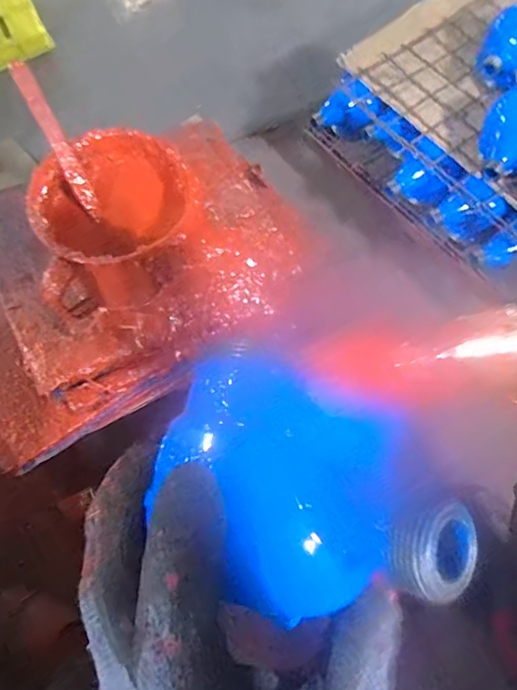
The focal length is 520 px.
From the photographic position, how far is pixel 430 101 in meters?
0.71

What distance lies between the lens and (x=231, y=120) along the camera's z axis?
1.03 meters

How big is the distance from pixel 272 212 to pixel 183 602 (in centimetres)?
48.1

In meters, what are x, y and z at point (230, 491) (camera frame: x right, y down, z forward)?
(-0.008, 0.042, 0.151)

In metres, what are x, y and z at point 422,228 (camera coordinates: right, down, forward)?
(0.234, -0.165, 0.739)

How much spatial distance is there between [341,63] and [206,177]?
0.35 m

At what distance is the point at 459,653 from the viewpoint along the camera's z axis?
2.103 ft

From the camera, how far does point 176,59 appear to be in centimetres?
96.9

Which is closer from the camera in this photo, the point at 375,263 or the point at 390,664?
the point at 390,664

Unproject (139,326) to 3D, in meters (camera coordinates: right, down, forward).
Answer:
(-0.109, -0.017, 0.474)

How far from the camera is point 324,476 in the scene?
16.1 centimetres

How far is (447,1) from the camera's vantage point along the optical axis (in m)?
0.78

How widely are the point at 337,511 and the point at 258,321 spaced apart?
0.34 meters

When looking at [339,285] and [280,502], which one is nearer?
[280,502]

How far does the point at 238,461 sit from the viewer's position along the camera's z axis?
6.11 inches

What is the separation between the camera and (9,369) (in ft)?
1.64

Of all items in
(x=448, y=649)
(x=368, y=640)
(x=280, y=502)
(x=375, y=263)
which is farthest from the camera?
(x=375, y=263)

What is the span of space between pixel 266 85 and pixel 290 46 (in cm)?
8.3

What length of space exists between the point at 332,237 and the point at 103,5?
0.70 m

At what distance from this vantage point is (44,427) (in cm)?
47.9

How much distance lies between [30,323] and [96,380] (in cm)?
8.0

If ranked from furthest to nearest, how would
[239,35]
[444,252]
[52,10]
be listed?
1. [52,10]
2. [239,35]
3. [444,252]

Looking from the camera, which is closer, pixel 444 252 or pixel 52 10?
pixel 444 252
